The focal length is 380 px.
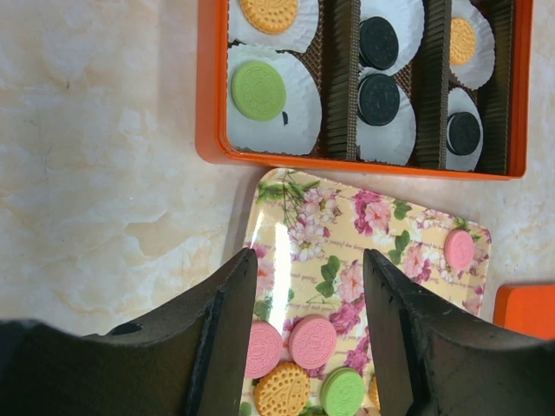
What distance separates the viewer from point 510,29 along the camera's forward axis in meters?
0.371

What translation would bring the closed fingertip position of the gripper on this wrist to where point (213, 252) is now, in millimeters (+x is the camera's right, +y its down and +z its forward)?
(-60, 14, 140)

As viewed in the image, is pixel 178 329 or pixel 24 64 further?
pixel 24 64

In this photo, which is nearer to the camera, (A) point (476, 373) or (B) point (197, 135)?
(A) point (476, 373)

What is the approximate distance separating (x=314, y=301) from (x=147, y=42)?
236mm

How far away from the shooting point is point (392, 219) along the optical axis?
0.359 meters

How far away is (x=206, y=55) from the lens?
0.249 metres

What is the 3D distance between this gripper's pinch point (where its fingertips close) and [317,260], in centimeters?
17.8

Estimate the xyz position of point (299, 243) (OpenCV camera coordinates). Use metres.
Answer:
(0.019, 0.030, 0.316)

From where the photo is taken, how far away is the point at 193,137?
0.278 meters

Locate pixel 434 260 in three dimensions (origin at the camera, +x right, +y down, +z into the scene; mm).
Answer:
(168, 56, 387)

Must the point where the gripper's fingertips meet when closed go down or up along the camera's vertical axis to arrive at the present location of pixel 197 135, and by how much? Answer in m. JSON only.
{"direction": "up", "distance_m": 0.071}

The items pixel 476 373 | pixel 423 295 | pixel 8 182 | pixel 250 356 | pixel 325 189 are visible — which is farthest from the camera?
pixel 325 189

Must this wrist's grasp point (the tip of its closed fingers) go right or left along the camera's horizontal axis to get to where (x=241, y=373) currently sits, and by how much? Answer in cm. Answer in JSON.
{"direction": "left", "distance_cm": 2.4}

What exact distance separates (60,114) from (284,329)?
0.224 m

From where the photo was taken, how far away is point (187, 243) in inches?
11.03

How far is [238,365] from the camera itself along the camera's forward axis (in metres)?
0.111

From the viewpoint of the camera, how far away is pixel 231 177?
0.292 meters

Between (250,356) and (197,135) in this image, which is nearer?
(197,135)

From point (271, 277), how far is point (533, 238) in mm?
390

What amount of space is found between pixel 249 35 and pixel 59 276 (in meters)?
0.212

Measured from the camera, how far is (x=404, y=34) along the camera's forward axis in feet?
1.115

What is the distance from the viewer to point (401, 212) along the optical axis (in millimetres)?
364

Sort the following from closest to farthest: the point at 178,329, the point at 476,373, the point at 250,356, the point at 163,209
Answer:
the point at 476,373, the point at 178,329, the point at 163,209, the point at 250,356

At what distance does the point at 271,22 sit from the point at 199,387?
27.7 centimetres

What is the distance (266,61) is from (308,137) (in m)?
0.067

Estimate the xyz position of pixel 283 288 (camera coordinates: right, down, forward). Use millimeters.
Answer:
(5, 66, 310)
